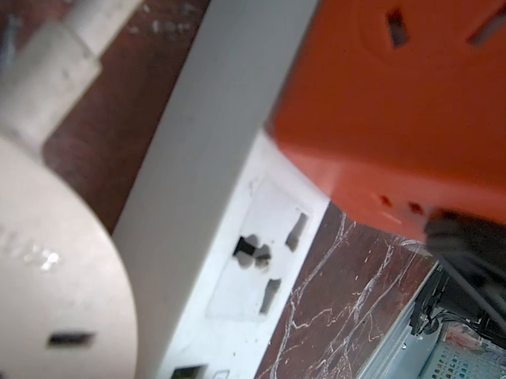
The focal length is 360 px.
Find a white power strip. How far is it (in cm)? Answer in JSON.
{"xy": [221, 216], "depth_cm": 7.6}
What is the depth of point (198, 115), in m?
0.084
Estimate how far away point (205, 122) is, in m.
0.083
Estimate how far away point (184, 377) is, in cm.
8.5
